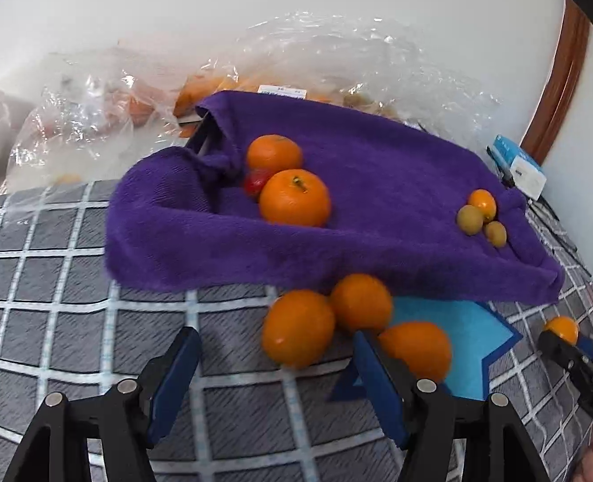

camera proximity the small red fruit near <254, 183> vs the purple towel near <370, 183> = The small red fruit.
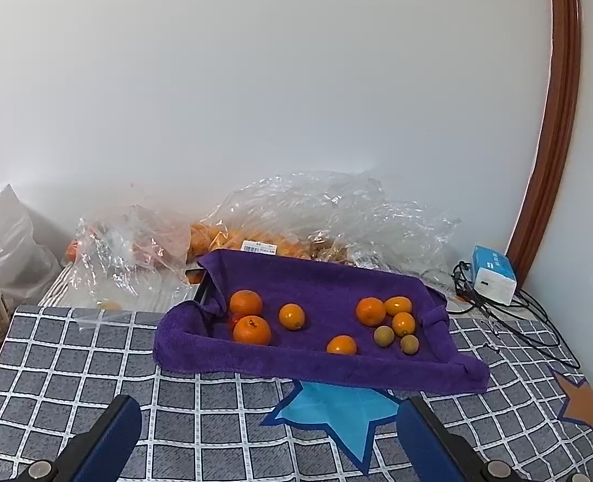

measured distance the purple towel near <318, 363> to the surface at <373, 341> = 11.0 cm.
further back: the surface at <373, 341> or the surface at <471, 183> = The surface at <471, 183>.
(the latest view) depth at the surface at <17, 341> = 28.0 cm.
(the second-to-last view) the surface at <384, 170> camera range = 25.4 cm.
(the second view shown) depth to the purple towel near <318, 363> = 32.4 cm.
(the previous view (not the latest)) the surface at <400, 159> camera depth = 28.4 cm.
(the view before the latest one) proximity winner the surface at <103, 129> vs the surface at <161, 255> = The surface at <161, 255>.
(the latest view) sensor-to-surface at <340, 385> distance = 33.3 cm.
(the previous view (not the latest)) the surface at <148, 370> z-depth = 7.3 cm.
